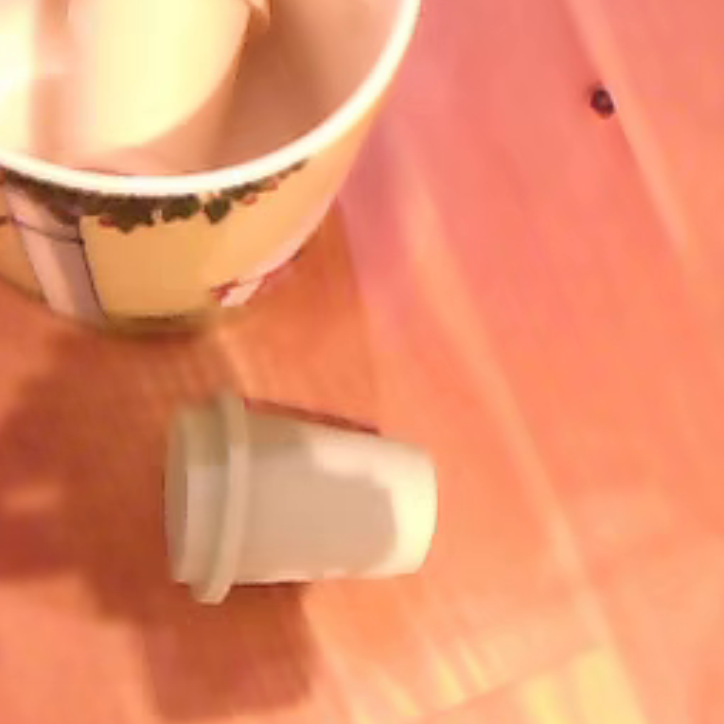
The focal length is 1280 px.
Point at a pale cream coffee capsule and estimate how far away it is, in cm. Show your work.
Pixel: (160, 4)
Edges: (69, 47), (244, 42)
Apparent size = √((244 − 69)² + (47 − 42)²) = 175 px
Real size ≈ 2.9 cm
Distance from the camera = focal length × real size / apparent size = 1280 × 2.9 / 175 = 21.2 cm
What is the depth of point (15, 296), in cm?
23.8
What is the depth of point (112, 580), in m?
0.233
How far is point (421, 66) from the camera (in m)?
0.266
